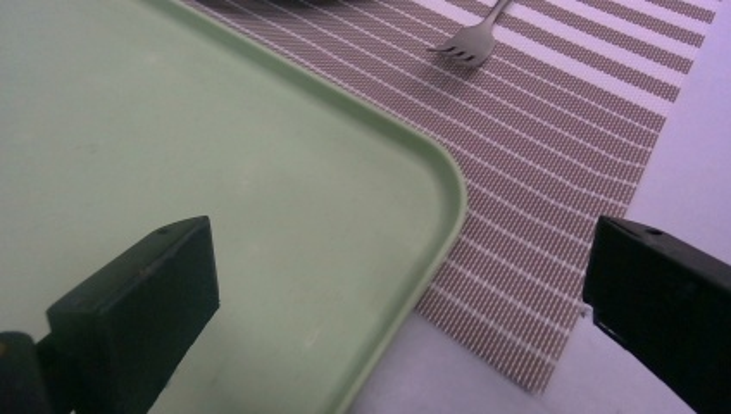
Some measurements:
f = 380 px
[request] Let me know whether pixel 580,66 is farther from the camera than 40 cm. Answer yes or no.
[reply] no
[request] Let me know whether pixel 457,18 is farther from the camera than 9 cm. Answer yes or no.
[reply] yes
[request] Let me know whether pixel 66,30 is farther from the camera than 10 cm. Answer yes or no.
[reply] yes
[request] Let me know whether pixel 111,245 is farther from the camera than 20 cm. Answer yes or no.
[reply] no
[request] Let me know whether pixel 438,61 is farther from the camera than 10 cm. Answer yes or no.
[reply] yes
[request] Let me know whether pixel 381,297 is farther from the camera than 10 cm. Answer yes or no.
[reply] yes
